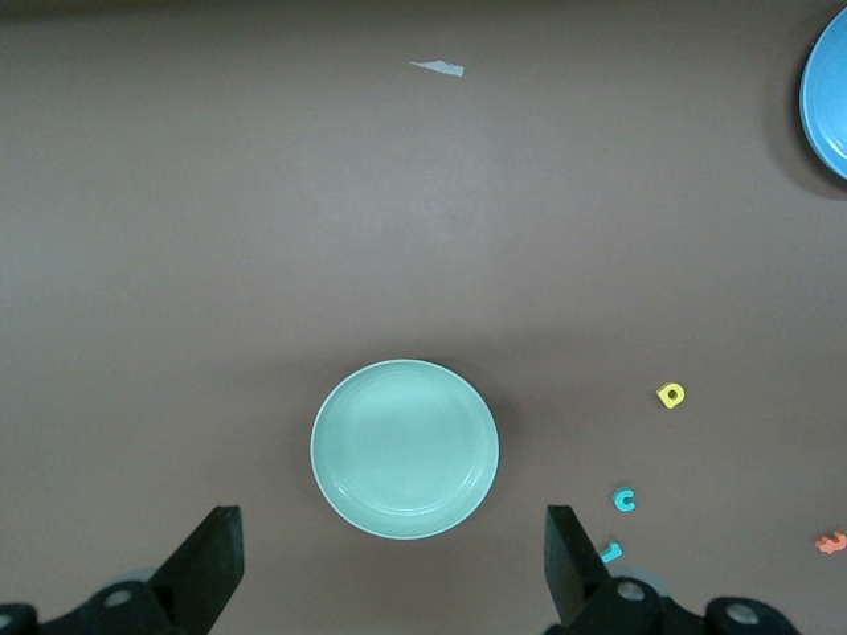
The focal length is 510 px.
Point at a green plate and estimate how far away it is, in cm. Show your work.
Location: (404, 433)
Endpoints: (311, 449), (498, 449)
Size in pixels = 498 - 311 = 187 px
Physical size ≈ 19.7 cm
Depth = focal length × physical size / size in pixels = 510 × 19.7 / 187 = 53.7 cm
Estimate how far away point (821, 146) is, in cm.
51.0
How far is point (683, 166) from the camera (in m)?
0.532
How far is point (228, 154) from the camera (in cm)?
52.7
